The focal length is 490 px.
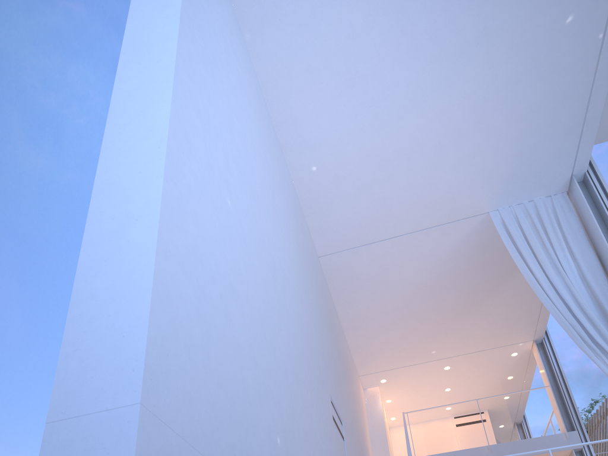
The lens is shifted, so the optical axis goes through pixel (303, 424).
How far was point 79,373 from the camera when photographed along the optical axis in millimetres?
908

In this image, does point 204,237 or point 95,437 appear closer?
point 95,437

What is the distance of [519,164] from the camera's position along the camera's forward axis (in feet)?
10.1

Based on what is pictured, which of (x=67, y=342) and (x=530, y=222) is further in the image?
(x=530, y=222)

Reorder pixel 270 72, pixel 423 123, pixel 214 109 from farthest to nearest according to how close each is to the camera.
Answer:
pixel 423 123 > pixel 270 72 > pixel 214 109

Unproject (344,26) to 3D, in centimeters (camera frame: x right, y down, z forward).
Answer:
(20, -193, 237)

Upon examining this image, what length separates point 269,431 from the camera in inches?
61.2

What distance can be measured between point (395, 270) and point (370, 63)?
151 cm

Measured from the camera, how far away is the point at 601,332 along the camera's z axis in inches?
109

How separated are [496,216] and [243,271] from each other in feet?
8.21

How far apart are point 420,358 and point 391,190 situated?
2.02 meters

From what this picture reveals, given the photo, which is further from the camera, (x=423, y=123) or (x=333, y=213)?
(x=333, y=213)

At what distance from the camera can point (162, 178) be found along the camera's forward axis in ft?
3.64

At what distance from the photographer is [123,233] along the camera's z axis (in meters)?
1.06

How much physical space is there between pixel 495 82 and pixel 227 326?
2.39 m

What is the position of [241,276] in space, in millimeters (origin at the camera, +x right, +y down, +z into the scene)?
(-201, -478, 1579)

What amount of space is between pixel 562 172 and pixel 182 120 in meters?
2.84

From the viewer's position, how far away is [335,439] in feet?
9.47

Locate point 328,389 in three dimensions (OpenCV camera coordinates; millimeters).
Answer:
(148, -208, 2927)

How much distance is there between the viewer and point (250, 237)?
1.79 m

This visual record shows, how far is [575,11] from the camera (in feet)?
7.80

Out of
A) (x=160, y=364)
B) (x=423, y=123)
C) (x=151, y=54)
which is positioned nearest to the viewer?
(x=160, y=364)

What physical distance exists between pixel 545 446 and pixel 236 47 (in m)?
3.73
